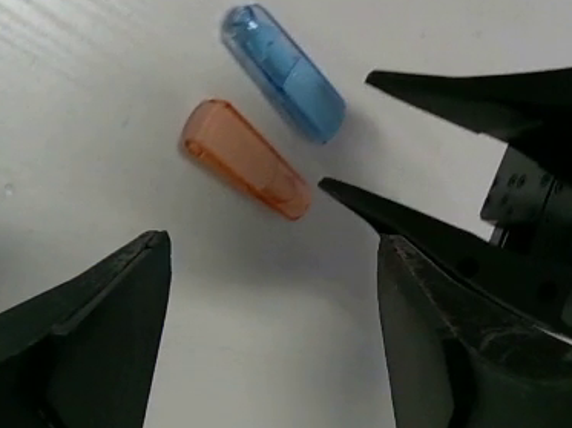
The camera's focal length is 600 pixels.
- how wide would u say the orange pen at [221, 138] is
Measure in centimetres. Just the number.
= 2.6
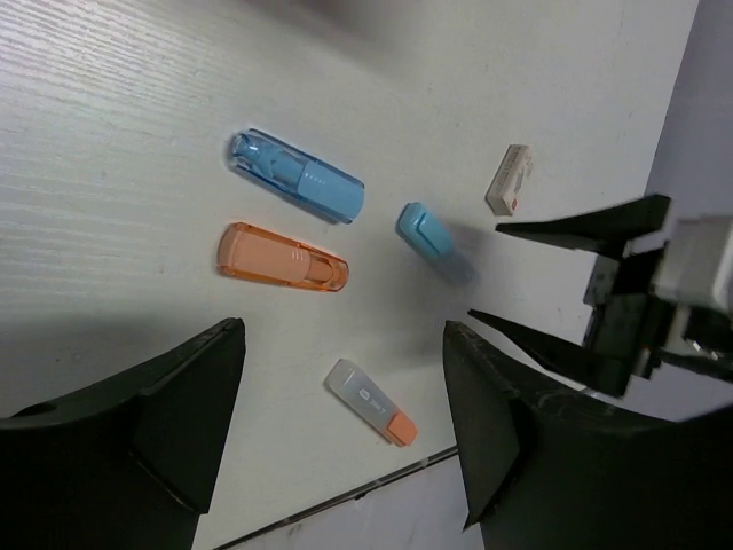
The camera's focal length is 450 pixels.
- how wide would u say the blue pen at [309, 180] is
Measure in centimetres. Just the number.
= 2.3
